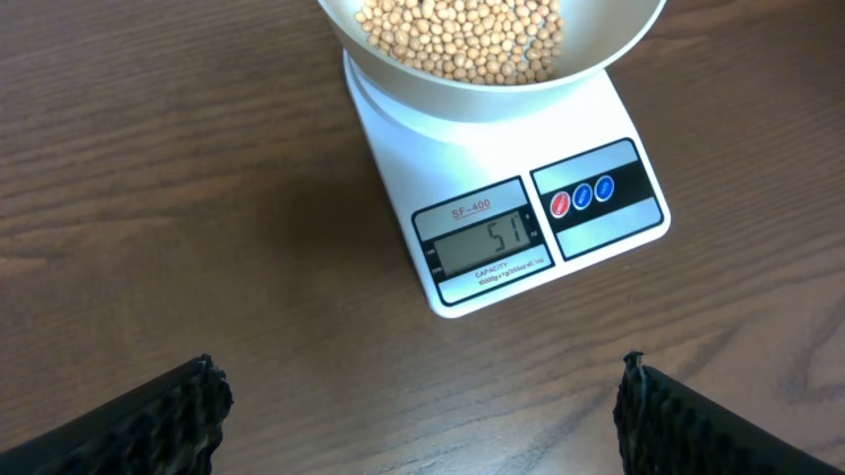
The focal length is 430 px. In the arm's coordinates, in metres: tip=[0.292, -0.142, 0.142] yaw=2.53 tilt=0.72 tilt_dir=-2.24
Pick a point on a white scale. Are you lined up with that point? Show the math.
White scale: pixel (526, 195)
Spot straight below the gripper: (409, 367)
Error right in the picture ≈ 0.063 m
Error up in the picture ≈ 0.096 m
Picture right, in the arm's axes = (cos(yaw), sin(yaw)) = (cos(2.53), sin(2.53)) = (-0.819, 0.574)
Picture up, in the arm's axes = (-sin(yaw), cos(yaw)) = (-0.574, -0.819)
Move = error right * picture right + error up * picture up = 0.063 * (-0.819, 0.574) + 0.096 * (-0.574, -0.819) = (-0.107, -0.042) m
New position = tip + move = (0.292, -0.142) + (-0.107, -0.042) = (0.185, -0.184) m
Distance to move = sqrt((-0.107)^2 + (-0.042)^2) = 0.115 m
Lined up (within 0.02 m)? 0.115 >= 0.02, so no
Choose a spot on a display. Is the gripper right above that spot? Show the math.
Display: pixel (491, 239)
Spot straight below the gripper: (409, 367)
Error right in the picture ≈ 0.044 m
Error up in the picture ≈ 0.070 m
Picture right, in the arm's axes = (cos(yaw), sin(yaw)) = (cos(2.53), sin(2.53)) = (-0.819, 0.574)
Picture up, in the arm's axes = (-sin(yaw), cos(yaw)) = (-0.574, -0.819)
Move = error right * picture right + error up * picture up = 0.044 * (-0.819, 0.574) + 0.070 * (-0.574, -0.819) = (-0.076, -0.032) m
New position = tip + move = (0.292, -0.142) + (-0.076, -0.032) = (0.216, -0.174) m
Distance to move = sqrt((-0.076)^2 + (-0.032)^2) = 0.082 m
Lined up (within 0.02 m)? 0.082 >= 0.02, so no
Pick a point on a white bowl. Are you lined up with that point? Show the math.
White bowl: pixel (609, 24)
Spot straight below the gripper: (409, 367)
Error right in the picture ≈ 0.095 m
Error up in the picture ≈ 0.168 m
Picture right, in the arm's axes = (cos(yaw), sin(yaw)) = (cos(2.53), sin(2.53)) = (-0.819, 0.574)
Picture up, in the arm's axes = (-sin(yaw), cos(yaw)) = (-0.574, -0.819)
Move = error right * picture right + error up * picture up = 0.095 * (-0.819, 0.574) + 0.168 * (-0.574, -0.819) = (-0.174, -0.083) m
New position = tip + move = (0.292, -0.142) + (-0.174, -0.083) = (0.118, -0.225) m
Distance to move = sqrt((-0.174)^2 + (-0.083)^2) = 0.193 m
Lined up (within 0.02 m)? 0.193 >= 0.02, so no
